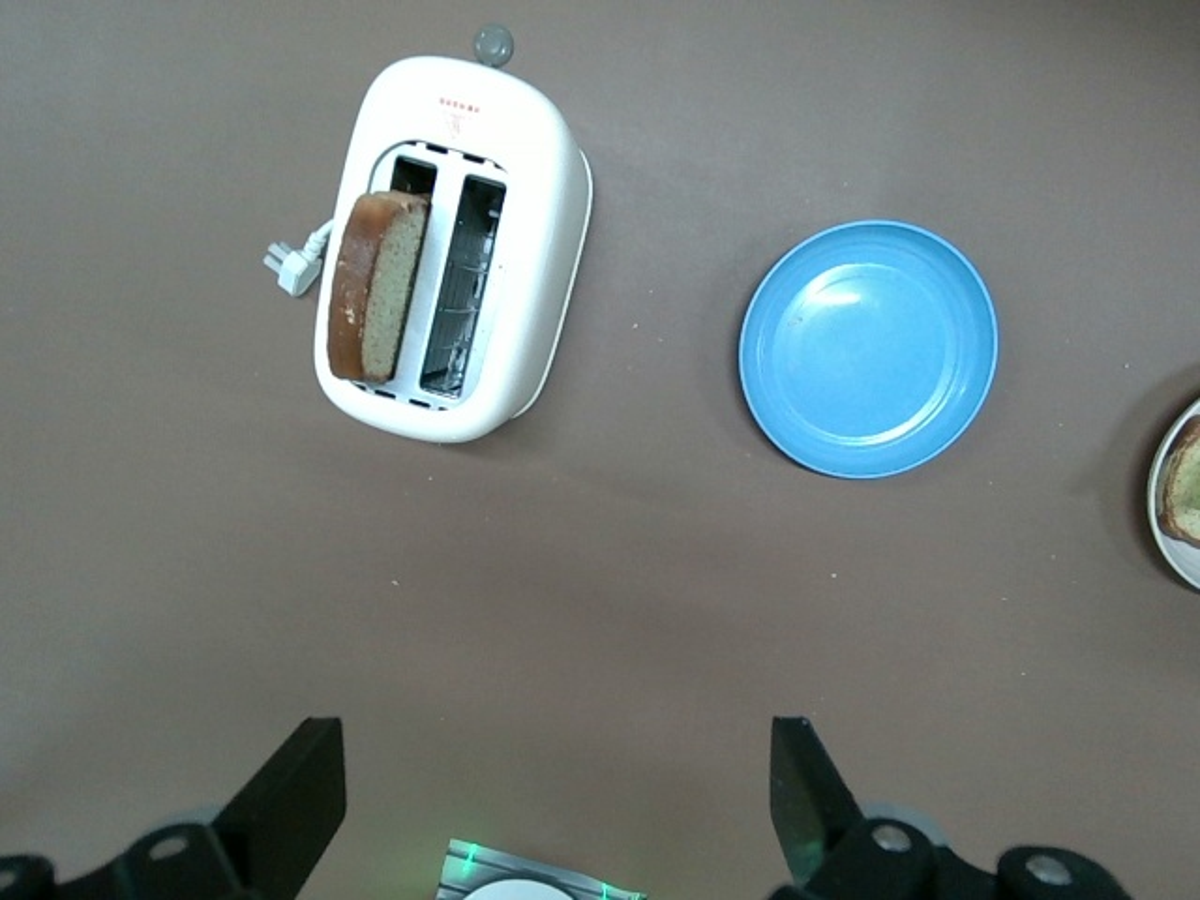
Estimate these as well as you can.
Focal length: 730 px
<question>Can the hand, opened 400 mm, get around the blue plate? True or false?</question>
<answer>true</answer>
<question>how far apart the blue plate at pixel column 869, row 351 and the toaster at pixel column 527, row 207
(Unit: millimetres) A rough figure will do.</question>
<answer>roughly 303 mm</answer>
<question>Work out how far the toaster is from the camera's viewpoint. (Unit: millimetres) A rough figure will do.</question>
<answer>Estimated at 417 mm.</answer>
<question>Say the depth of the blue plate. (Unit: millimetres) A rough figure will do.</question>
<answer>I'd say 573 mm.</answer>
